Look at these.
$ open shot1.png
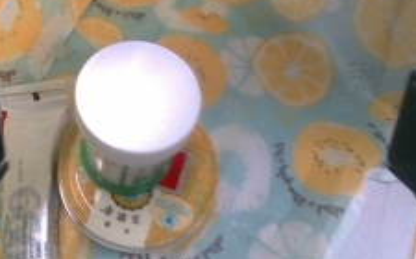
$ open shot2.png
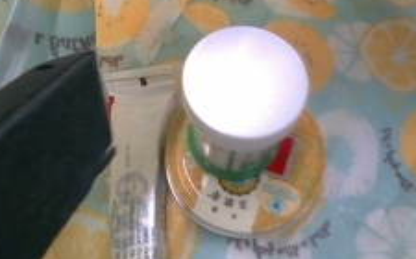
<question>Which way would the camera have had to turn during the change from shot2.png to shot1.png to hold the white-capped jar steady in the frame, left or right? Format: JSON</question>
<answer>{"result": "left"}</answer>
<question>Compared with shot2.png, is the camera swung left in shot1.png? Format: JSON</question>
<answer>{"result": "no"}</answer>
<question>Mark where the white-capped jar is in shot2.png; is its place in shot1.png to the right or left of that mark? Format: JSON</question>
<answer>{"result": "left"}</answer>
